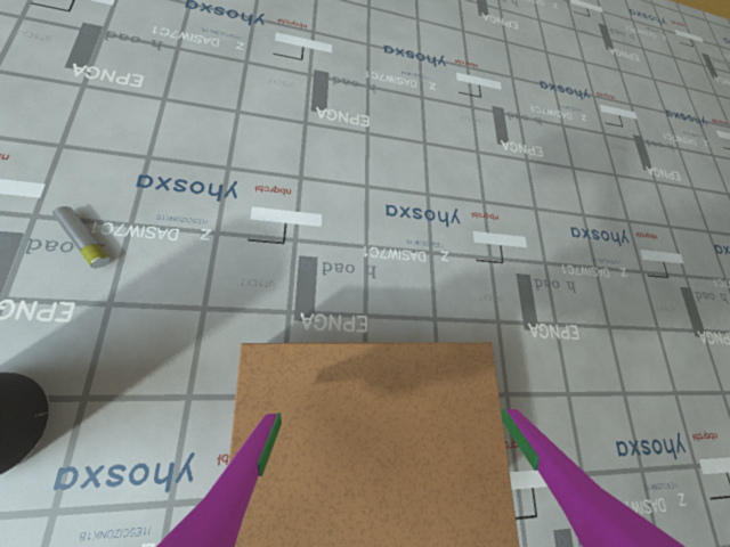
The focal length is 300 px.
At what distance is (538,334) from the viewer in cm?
24.8

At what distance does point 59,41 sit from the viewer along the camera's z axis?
0.233m

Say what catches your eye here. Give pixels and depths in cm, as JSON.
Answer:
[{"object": "battery", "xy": [81, 237], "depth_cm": 18.7}, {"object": "box", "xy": [375, 446], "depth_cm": 14.2}]

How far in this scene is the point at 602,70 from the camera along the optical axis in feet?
1.235

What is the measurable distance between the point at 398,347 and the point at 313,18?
1.084 ft

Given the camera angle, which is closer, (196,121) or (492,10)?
(196,121)

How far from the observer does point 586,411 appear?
237 mm

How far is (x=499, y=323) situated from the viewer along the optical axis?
0.243m

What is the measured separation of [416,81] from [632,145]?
0.264 metres

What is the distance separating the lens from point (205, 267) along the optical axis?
0.208 metres

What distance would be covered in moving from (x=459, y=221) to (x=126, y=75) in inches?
11.59

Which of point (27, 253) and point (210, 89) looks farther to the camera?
point (210, 89)

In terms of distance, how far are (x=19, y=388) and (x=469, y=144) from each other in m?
0.363

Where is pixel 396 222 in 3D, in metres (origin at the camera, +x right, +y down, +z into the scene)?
(0.026, -0.042, 0.250)

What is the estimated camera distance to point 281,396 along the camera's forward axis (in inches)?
5.50

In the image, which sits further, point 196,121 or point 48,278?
point 196,121

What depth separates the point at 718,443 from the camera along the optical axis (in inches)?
9.99

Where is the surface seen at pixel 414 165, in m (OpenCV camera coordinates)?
(0.045, -0.098, 0.271)
